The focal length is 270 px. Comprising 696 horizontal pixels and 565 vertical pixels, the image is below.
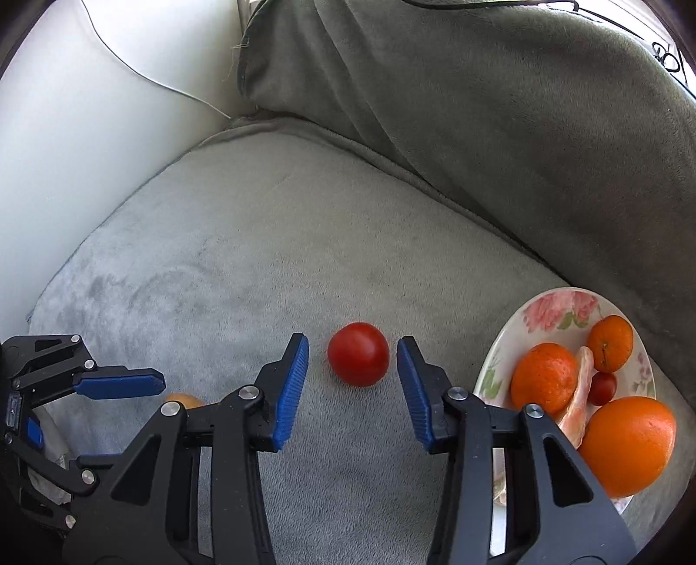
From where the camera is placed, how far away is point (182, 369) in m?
0.14

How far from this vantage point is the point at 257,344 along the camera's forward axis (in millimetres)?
150

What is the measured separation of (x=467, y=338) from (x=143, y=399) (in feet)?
0.70

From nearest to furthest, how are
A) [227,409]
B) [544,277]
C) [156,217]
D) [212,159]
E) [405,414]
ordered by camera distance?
[227,409]
[405,414]
[544,277]
[156,217]
[212,159]

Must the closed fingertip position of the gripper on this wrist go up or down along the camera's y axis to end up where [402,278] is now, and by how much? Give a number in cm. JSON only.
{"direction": "up", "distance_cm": 3.4}

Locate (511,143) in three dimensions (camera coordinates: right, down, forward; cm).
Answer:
(10.4, -8.5, 13.5)

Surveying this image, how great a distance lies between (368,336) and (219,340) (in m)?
0.10

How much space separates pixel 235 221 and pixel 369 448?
0.19 metres

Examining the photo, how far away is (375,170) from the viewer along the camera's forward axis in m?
0.24

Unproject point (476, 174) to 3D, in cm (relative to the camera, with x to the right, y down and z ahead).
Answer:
(9.6, -7.6, 17.8)

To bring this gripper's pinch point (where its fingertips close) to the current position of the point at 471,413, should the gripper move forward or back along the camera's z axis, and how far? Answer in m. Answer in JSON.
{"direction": "back", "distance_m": 0.064}

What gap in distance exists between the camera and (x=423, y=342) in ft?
0.49

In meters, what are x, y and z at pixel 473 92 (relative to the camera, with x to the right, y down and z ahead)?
(0.077, -0.114, 0.126)

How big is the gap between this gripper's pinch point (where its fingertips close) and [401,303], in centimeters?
5.1

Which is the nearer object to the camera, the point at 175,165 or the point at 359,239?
the point at 359,239

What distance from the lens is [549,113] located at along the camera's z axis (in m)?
0.10

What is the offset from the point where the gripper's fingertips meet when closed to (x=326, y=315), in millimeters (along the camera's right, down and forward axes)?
(-15, -12, 32)

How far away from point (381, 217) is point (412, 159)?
0.207 ft

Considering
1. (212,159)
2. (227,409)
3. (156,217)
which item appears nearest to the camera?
(227,409)

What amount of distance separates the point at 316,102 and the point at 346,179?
0.10 m

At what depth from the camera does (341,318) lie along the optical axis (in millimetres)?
160

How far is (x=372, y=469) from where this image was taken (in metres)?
0.11

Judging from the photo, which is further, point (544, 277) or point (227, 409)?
point (544, 277)

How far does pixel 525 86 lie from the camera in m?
0.10

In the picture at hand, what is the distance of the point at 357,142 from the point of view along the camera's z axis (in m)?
0.25

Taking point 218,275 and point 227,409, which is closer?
point 227,409

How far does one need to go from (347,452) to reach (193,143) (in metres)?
0.39
